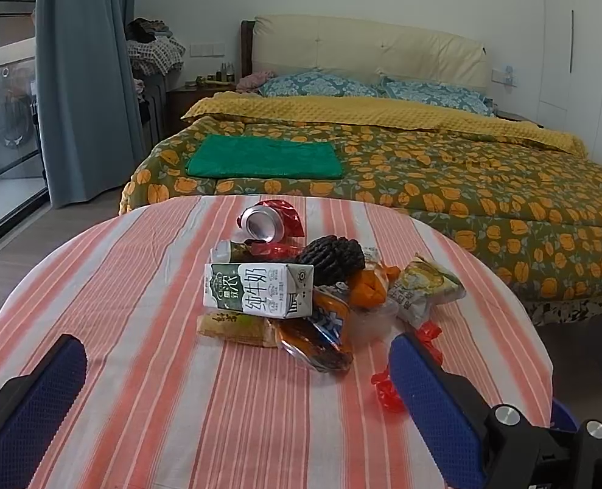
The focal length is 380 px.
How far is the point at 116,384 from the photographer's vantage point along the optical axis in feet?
0.952

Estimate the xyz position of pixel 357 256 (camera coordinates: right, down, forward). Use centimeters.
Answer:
(5.5, 1.2, 36.1)

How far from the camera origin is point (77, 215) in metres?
1.627

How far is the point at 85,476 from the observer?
0.667 feet

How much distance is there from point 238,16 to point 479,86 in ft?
5.786

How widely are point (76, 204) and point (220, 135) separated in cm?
120.8

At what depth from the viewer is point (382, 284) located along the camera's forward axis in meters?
0.367

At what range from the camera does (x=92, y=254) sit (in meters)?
0.471

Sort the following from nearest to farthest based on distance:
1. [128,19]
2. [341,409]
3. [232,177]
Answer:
[341,409], [232,177], [128,19]

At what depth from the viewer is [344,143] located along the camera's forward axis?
102.1 centimetres

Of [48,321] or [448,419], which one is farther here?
[48,321]

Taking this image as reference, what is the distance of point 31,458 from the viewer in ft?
0.200

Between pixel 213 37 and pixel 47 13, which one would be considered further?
pixel 213 37

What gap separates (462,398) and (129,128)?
2214 mm

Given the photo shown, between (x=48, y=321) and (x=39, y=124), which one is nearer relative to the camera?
(x=48, y=321)

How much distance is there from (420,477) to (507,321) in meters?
0.253

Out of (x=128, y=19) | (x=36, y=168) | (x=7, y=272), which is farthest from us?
(x=128, y=19)

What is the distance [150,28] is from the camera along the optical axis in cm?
203.7

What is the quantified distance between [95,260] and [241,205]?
272 mm

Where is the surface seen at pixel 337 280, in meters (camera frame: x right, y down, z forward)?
(0.035, 0.034, 0.357)

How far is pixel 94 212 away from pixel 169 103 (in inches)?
40.49

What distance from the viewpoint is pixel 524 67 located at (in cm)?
230.5

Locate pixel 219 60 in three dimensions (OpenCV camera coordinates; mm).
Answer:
(-543, -1318, 2390)
